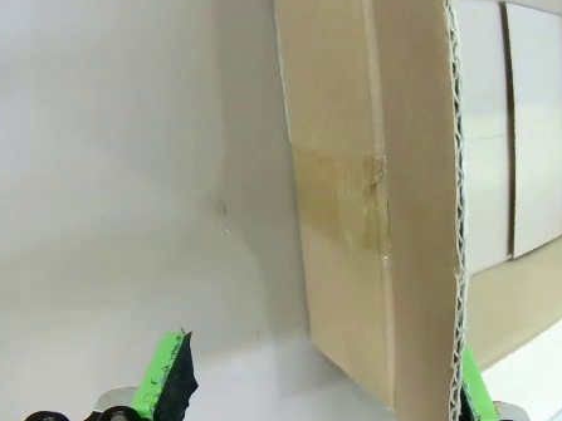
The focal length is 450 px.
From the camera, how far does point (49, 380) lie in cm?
24.5

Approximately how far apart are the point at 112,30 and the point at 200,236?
14.1 cm

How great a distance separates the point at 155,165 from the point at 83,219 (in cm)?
5.4

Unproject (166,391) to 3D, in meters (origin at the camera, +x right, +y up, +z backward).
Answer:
(-0.032, -0.048, -0.113)

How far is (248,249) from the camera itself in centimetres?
30.1

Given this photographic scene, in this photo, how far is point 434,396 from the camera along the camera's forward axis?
0.114m

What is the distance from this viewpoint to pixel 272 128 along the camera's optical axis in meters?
0.300

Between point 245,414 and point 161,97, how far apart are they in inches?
8.97

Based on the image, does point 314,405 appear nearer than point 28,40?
No

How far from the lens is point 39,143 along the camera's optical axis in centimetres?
23.5

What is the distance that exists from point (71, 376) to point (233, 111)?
19.8 centimetres

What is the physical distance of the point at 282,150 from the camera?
0.305m

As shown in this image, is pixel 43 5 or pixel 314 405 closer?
pixel 43 5

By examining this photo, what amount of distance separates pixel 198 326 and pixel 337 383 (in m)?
0.132

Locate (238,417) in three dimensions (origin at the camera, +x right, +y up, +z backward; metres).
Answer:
(-0.033, -0.151, -0.307)

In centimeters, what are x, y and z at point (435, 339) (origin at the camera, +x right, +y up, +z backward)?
(4.2, -3.5, -11.5)

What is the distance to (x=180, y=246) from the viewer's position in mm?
279

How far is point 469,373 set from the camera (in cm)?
11.5

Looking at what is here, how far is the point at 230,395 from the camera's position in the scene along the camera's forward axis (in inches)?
11.93

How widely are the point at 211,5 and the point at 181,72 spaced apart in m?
0.050
